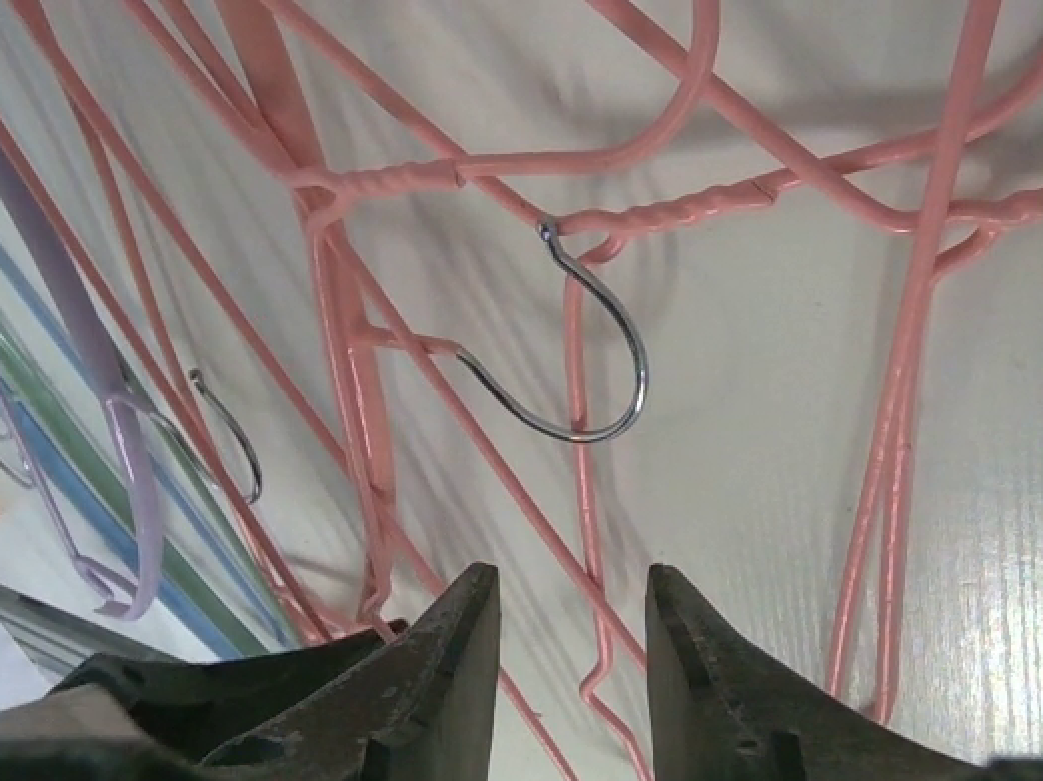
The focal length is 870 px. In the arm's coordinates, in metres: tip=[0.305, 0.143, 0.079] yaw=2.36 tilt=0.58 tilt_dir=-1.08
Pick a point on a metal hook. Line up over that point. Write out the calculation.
Metal hook: at (570, 264)
Spot straight below the gripper: (735, 382)
Error right in the picture ≈ -0.042 m
Error up in the picture ≈ 0.017 m
Picture right, in the arm's axes = (cos(yaw), sin(yaw)) = (cos(2.36), sin(2.36)) = (-0.710, 0.704)
Picture up, in the arm's axes = (-sin(yaw), cos(yaw)) = (-0.704, -0.710)
Move = error right × picture right + error up × picture up = -0.042 × (-0.710, 0.704) + 0.017 × (-0.704, -0.710) = (0.018, -0.042) m
Target = tip + move = (0.305, 0.143) + (0.018, -0.042) = (0.323, 0.101) m
Length of the move = √(0.018² + (-0.042)²) = 0.046 m
Already lined up (within 0.02 m)? 0.046 ≥ 0.02, so no
